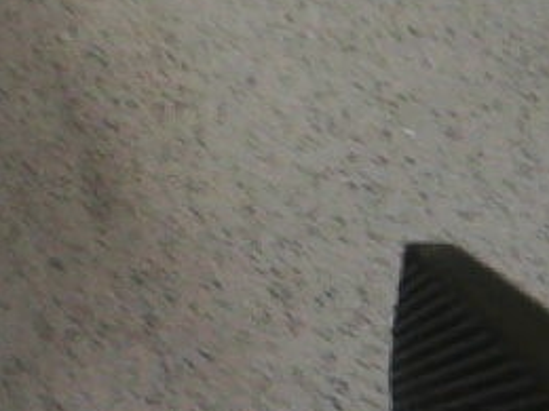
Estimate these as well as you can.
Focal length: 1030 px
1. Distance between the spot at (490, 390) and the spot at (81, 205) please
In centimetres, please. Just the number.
35.3
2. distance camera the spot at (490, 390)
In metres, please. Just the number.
0.097
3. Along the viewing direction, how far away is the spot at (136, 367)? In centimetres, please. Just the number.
41.8
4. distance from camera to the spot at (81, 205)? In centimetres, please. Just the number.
43.5
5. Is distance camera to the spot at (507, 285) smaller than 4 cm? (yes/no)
No
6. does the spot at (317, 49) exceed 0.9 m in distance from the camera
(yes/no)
No
